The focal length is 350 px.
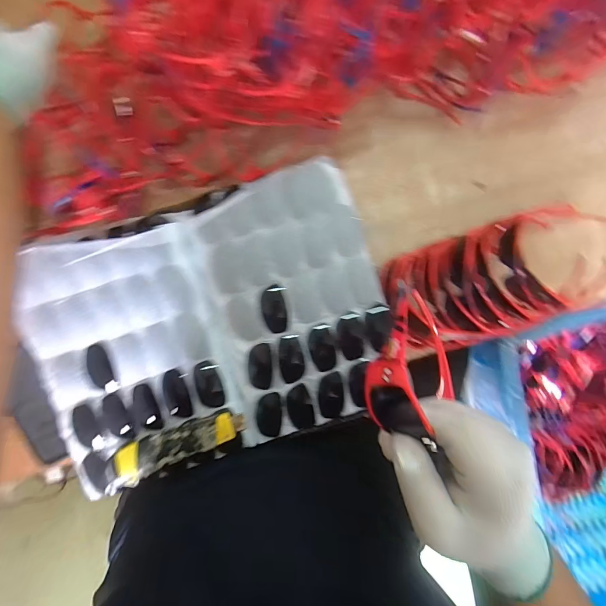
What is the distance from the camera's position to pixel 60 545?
0.819m

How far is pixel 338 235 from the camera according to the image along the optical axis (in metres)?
0.390

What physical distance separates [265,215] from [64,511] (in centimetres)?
93.5

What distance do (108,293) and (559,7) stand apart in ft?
1.843

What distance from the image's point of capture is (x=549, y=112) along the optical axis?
0.474m

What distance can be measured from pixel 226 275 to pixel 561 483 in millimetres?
867

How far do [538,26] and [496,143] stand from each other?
12.5 cm

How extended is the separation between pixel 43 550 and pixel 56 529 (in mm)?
41

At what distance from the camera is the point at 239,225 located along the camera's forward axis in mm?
380

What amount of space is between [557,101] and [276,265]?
0.443 metres

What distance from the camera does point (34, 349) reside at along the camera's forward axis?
0.374 m

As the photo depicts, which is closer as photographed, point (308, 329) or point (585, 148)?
point (308, 329)

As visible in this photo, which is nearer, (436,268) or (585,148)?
(436,268)

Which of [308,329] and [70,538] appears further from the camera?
[70,538]

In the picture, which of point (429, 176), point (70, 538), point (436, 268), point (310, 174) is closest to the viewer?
point (310, 174)

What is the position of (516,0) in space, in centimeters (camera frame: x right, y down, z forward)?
(21.1, -30.0, 34.6)

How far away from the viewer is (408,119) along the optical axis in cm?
46.5

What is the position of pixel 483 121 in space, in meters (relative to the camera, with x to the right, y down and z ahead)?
(0.235, -0.238, 0.458)

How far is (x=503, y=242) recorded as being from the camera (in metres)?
0.433

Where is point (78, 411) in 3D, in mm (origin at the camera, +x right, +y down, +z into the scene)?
(-256, 124, 391)

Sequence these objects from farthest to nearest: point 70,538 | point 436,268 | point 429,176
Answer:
point 70,538 > point 429,176 > point 436,268

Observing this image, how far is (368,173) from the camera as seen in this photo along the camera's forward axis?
1.546ft

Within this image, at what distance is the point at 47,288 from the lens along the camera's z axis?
1.179 feet
